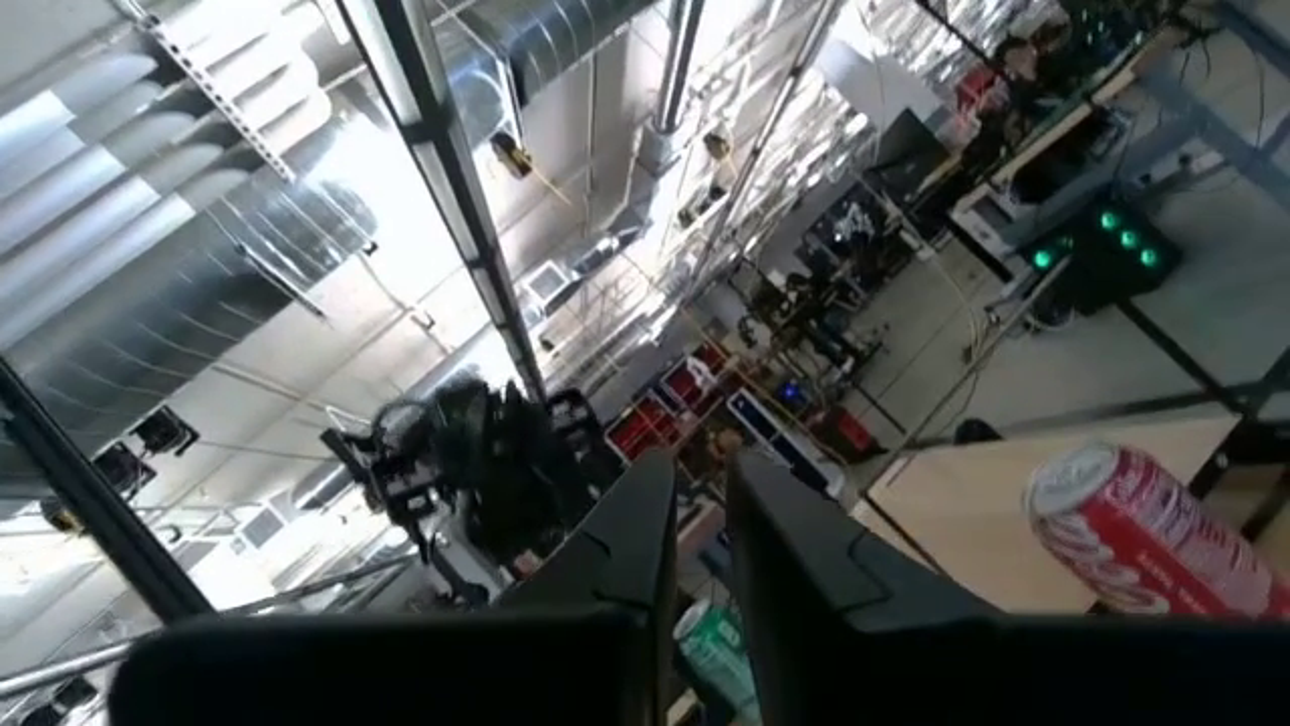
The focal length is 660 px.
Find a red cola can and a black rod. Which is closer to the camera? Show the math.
Red cola can: at (1166, 563), depth: about 28.8 cm
Black rod: at (168, 591), depth: about 67.4 cm
Depths: 28.8 < 67.4
Closer to the camera: red cola can
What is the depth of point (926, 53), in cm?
390.7
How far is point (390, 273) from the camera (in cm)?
369.4
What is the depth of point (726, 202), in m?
4.646
